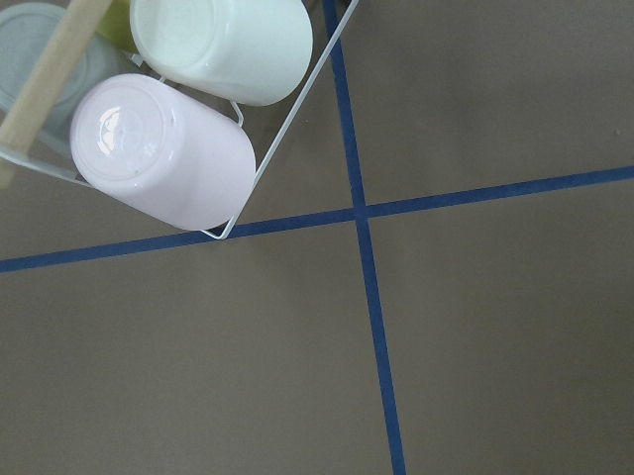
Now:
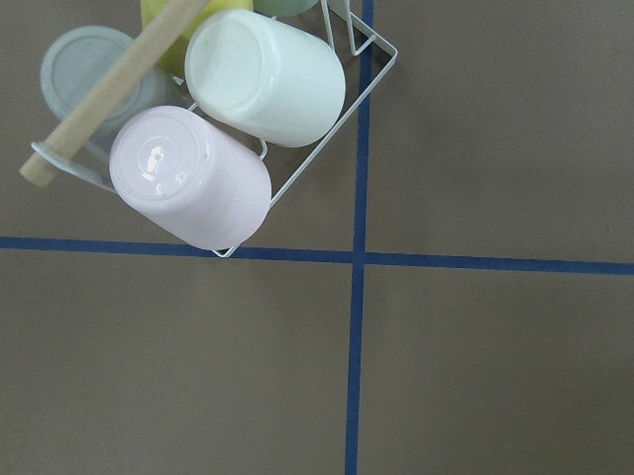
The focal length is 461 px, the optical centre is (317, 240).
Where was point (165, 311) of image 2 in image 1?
[172, 306]
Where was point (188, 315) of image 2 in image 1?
[196, 305]
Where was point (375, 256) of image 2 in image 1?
[378, 208]
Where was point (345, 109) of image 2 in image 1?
[316, 59]
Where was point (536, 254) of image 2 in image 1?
[545, 173]
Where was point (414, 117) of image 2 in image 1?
[391, 53]
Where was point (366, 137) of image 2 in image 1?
[344, 84]
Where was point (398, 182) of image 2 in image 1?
[387, 125]
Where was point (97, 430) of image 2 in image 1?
[127, 440]
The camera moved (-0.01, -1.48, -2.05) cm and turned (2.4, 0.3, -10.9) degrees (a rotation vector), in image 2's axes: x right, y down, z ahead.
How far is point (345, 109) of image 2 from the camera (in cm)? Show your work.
Match in image 1: (316, 59)
Lens distortion: small
Without the rotation = (316, 59) rotated by (-2.4, -0.3, 10.9) degrees = (346, 84)
Disparity in y = 84 − 109 = -25 px
Pixels from centre = 84 − 240 = -156 px
Depth = (focal length × move down − pixels from centre × move ahead) ÷ disparity = (461 × (-1.48) − (-156) × (-2.05)) ÷ (-25) = (-682.28 − 319.8) ÷ (-25) = -1002.08 ÷ (-25) = 40.1 cm
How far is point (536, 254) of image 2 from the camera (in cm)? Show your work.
Match in image 1: (545, 173)
Lens distortion: small
Without the rotation = (545, 173) rotated by (-2.4, -0.3, 10.9) degrees = (548, 236)
Disparity in y = 236 − 254 = -18 px
Pixels from centre = 236 − 240 = -4 px
Depth = (focal length × move down − pixels from centre × move ahead) ÷ disparity = (461 × (-1.48) − (-4) × (-2.05)) ÷ (-18) = (-682.28 − 8.2) ÷ (-18) = -690.48 ÷ (-18) = 38.4 cm
